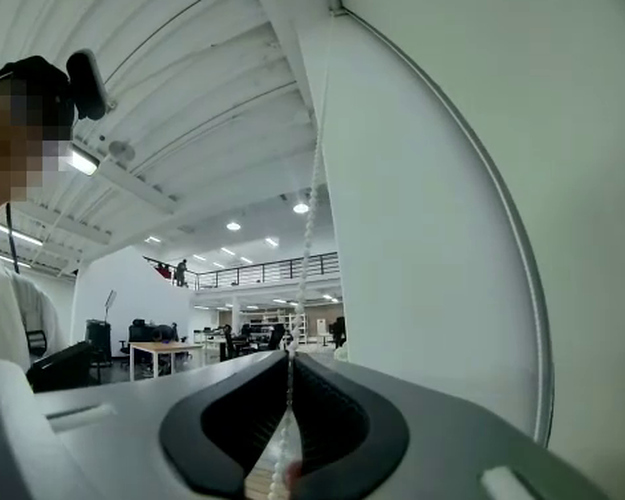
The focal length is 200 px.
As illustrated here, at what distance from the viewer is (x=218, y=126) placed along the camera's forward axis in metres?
1.232

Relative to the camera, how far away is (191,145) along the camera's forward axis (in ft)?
4.383

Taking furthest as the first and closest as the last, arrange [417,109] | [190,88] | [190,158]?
[190,158] > [190,88] > [417,109]

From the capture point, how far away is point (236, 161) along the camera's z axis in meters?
1.580

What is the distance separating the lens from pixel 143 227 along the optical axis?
1980 mm

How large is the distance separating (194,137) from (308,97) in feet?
3.060

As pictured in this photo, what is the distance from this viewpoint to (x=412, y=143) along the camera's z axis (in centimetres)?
24.0

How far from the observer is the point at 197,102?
3.363ft

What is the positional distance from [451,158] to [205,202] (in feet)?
6.700

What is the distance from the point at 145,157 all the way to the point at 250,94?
109.2cm

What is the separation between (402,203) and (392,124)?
0.131 meters

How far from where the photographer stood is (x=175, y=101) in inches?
38.23

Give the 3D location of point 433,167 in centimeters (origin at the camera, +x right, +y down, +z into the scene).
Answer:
(15.1, -10.2, 22.2)

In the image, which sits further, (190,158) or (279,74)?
(190,158)

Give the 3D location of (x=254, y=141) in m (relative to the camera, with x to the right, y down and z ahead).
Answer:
(-0.444, -0.857, 1.420)

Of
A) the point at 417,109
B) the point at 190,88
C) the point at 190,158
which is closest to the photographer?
the point at 417,109

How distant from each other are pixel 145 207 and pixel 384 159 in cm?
260.4

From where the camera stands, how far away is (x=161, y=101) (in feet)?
3.062

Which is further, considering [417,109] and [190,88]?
[190,88]

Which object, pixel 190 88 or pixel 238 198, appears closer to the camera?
pixel 190 88

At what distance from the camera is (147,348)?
2083 millimetres

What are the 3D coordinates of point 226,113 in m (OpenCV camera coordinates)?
(-0.570, -0.943, 1.146)

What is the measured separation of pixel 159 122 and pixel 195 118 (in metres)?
0.287
